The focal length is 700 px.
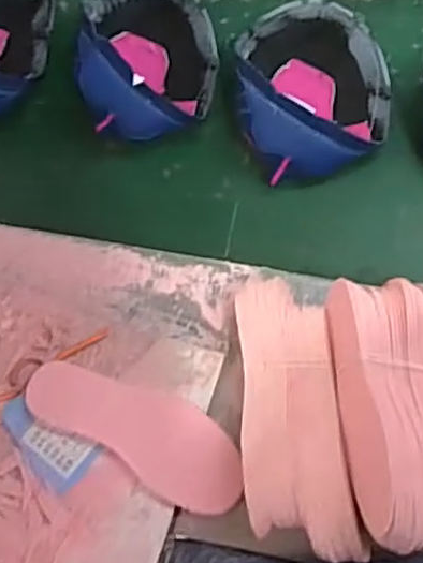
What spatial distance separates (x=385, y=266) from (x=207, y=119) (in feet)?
0.780

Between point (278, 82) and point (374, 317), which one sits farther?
point (278, 82)

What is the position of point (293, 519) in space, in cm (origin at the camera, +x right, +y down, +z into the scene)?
(6.2, 17.3, 51.5)

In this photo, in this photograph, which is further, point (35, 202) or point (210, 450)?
point (35, 202)

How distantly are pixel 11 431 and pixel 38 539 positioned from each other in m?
0.091

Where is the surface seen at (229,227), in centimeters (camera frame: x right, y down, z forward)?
(1.9, -5.3, 68.4)

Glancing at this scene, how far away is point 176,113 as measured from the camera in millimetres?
677

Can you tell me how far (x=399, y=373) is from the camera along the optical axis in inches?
21.23

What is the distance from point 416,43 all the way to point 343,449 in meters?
0.429

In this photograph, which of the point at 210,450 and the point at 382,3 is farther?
the point at 382,3

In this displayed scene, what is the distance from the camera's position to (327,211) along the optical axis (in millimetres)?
671

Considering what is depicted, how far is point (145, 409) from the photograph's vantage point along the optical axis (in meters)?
0.619

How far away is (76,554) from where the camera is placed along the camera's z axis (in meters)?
0.596

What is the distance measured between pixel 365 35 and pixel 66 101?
1.052 feet

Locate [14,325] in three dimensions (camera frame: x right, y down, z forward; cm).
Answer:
(-17.1, 3.7, 64.7)

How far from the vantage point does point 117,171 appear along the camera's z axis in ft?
2.360

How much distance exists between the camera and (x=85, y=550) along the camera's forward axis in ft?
1.954

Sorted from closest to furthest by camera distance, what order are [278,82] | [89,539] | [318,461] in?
[318,461] < [89,539] < [278,82]

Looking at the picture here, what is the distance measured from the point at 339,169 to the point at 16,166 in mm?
331

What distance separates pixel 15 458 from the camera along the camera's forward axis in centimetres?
62.0

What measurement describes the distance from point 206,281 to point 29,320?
160 mm

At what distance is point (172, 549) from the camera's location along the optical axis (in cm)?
59.2

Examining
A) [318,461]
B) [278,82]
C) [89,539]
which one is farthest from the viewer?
[278,82]
